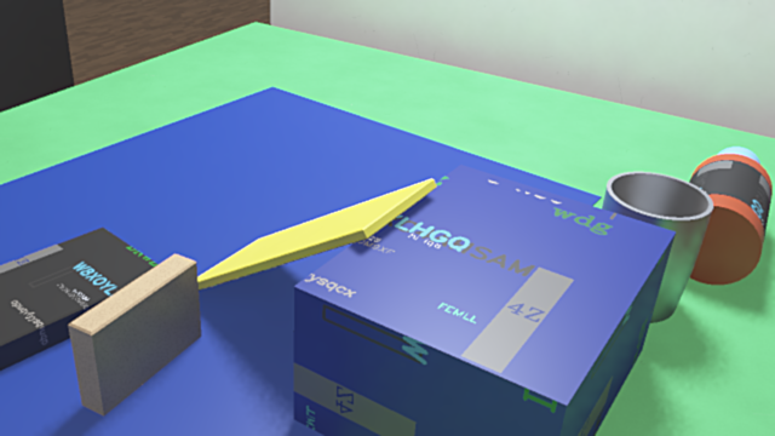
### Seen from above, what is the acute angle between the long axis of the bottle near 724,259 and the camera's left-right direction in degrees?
63

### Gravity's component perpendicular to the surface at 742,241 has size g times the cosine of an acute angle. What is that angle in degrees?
90

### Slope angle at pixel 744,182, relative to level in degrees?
14

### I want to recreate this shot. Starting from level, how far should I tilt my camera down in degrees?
29

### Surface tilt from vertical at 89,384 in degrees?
0

